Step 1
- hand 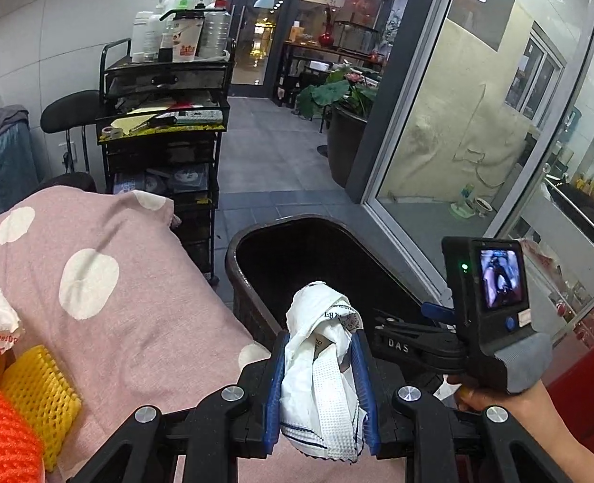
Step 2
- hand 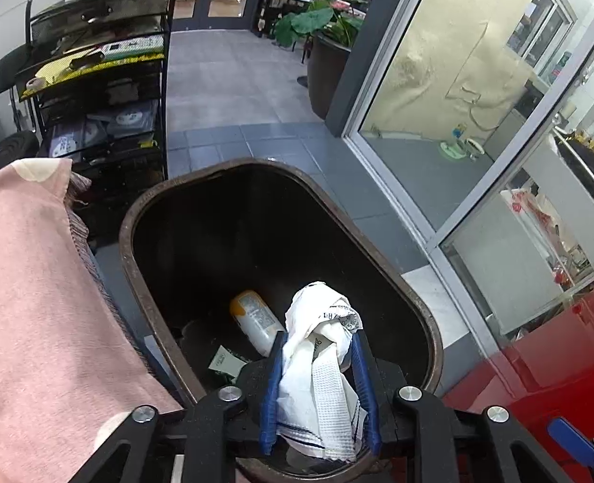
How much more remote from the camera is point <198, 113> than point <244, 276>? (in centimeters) 124.8
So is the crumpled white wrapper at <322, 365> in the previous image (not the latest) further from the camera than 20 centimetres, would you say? no
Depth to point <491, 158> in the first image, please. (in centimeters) 187.9
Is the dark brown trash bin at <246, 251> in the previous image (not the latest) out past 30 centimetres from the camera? yes
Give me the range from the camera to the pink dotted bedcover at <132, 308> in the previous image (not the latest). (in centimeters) 20.6
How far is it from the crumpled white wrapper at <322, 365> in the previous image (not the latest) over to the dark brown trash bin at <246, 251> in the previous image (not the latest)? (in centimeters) 31.8
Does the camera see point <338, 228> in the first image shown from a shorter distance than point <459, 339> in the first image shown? no
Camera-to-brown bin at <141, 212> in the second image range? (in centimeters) 23.8
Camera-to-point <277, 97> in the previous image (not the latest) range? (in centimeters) 392.8
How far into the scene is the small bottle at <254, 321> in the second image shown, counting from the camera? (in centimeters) 45.6
